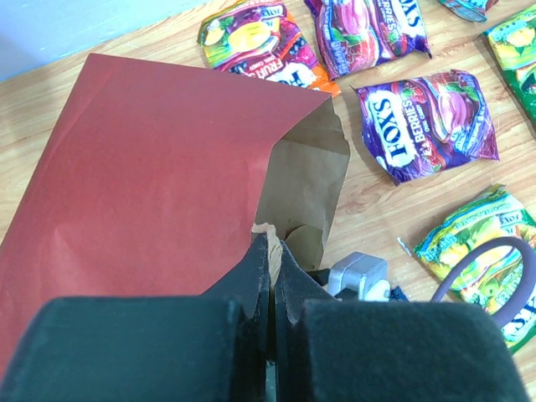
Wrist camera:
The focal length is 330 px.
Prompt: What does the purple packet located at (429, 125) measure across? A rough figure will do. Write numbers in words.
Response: One hundred fifty-one millimetres.

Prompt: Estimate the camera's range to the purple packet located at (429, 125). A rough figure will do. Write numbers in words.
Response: Three hundred eighty-four millimetres.

